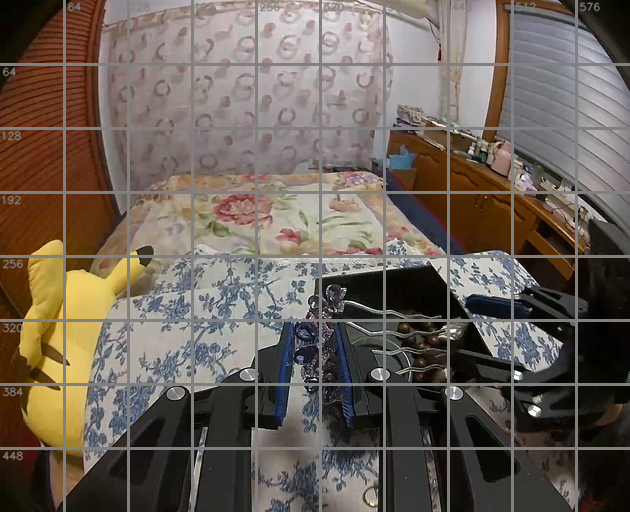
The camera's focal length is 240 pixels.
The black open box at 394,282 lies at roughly 23 centimetres from the camera.
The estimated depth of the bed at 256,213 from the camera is 95 centimetres.
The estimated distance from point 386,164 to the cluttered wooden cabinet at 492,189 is 86 centimetres.
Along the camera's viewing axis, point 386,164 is 170 centimetres out.
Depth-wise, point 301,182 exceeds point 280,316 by 96 centimetres.
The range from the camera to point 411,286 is 24 centimetres.
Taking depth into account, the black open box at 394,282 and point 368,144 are 206 centimetres apart.
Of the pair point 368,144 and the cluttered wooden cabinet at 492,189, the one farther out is point 368,144.
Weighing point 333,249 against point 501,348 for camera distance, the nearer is point 501,348.
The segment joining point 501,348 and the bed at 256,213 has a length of 93 centimetres.
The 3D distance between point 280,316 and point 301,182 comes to 108 centimetres.
